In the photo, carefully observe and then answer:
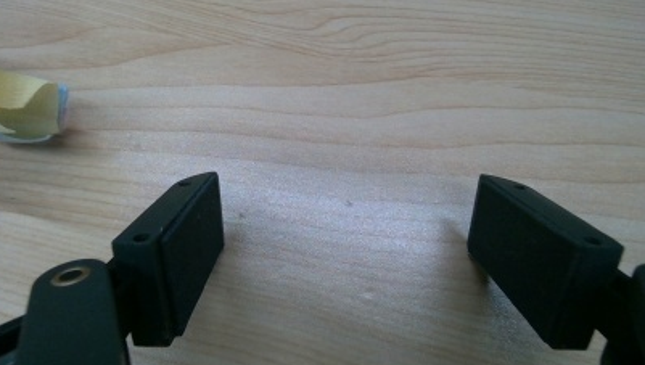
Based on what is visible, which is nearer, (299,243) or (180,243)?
(180,243)

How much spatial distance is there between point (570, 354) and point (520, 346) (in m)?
0.011

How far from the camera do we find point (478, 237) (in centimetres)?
9.2

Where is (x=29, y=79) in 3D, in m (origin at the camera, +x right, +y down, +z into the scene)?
(-0.078, -0.028, 0.092)

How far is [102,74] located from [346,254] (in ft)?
0.380

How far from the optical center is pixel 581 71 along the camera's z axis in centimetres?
13.8

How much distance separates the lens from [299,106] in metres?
0.127

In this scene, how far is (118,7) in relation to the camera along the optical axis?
0.497 feet

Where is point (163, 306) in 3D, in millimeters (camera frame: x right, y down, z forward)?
(-28, 22, 62)

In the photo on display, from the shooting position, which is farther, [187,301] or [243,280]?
[243,280]

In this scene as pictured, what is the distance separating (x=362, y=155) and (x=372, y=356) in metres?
0.061

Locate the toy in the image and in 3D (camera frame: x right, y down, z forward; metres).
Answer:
(16, 108), at (-0.078, -0.019, 0.088)

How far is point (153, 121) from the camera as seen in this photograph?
4.84 inches

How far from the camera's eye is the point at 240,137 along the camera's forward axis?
0.395 feet

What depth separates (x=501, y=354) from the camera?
9.0 centimetres

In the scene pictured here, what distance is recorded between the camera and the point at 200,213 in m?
0.076

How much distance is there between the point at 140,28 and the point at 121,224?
0.293ft
